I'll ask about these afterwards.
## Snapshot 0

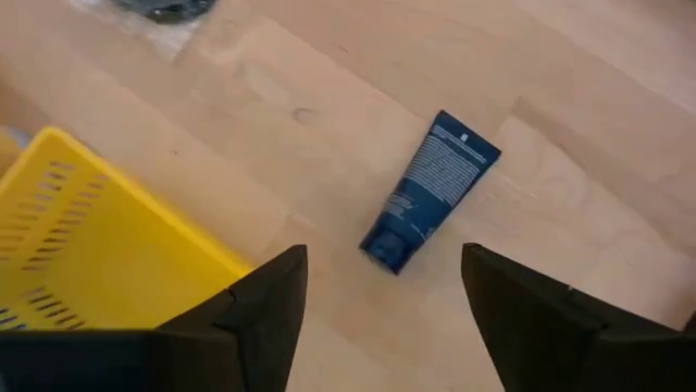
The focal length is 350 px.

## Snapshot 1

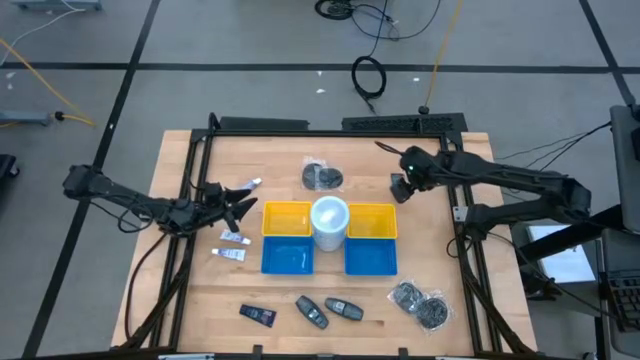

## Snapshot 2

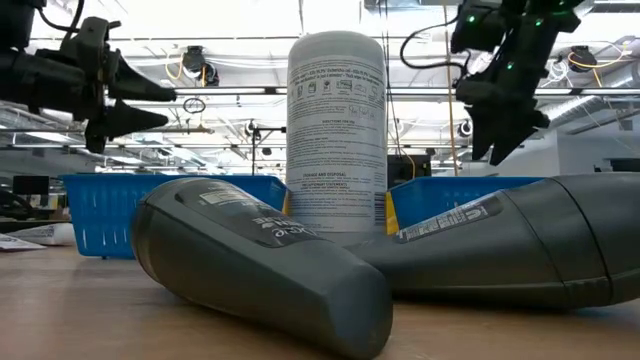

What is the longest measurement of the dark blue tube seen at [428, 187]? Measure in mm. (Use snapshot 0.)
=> 97 millimetres
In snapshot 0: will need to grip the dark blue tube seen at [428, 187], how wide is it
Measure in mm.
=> 35 millimetres
